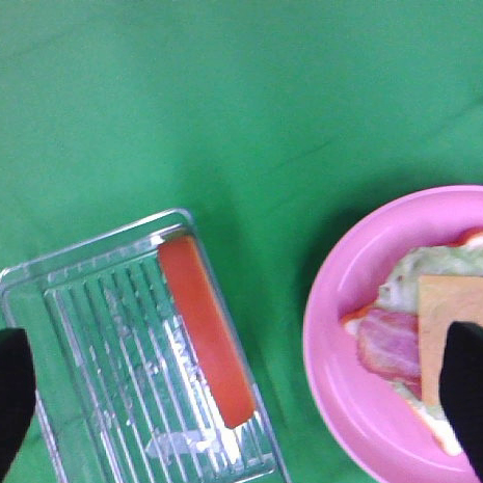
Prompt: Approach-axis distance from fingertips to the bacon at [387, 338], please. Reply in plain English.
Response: In the gripper's forward direction, the gap from the tips to the bacon at [387, 338] measures 7.0 inches.

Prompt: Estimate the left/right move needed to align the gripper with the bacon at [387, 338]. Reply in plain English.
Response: To line the gripper up with the bacon at [387, 338], it needs to move 3.9 inches right.

